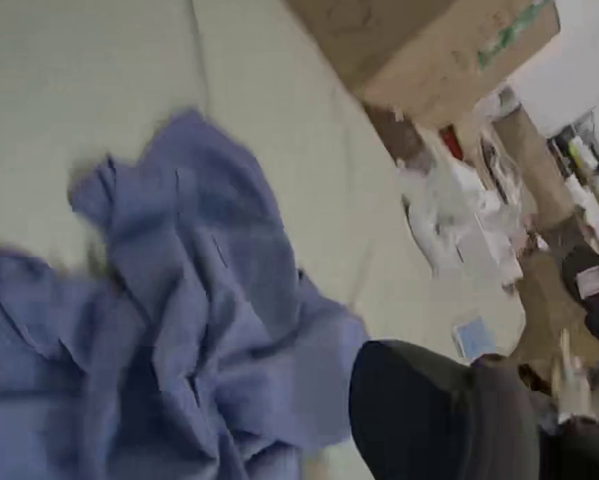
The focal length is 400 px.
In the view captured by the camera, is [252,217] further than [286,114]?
No

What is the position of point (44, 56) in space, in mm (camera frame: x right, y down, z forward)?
(-239, -177, 294)

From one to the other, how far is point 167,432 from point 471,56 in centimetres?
90.8

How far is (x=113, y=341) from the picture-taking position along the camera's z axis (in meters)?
0.24

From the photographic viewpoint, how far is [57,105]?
0.947 feet

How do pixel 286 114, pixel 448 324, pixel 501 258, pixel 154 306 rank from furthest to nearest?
pixel 501 258 > pixel 448 324 > pixel 286 114 > pixel 154 306

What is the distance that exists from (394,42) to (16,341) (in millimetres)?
759

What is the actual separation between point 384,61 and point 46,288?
0.71 metres

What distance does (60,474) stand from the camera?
0.629ft

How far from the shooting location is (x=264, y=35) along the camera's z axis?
2.076 ft

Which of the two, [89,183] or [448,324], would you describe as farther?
[448,324]

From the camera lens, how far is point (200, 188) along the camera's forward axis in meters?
0.36

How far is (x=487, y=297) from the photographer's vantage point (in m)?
0.83

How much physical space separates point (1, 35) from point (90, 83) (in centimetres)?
10.7

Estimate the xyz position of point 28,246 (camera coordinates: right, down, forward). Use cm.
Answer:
(-18.8, 1.1, 23.3)

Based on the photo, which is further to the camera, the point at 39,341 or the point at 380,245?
the point at 380,245

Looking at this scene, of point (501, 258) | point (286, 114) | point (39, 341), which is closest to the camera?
point (39, 341)

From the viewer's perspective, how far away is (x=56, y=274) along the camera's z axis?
23.5 centimetres

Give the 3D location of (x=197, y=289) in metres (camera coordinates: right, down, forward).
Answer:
(-0.073, 0.037, 0.285)

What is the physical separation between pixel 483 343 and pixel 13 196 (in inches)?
30.88

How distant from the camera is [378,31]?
71.8 centimetres

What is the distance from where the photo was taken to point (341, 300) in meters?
0.47

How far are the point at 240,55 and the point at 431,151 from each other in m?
0.62
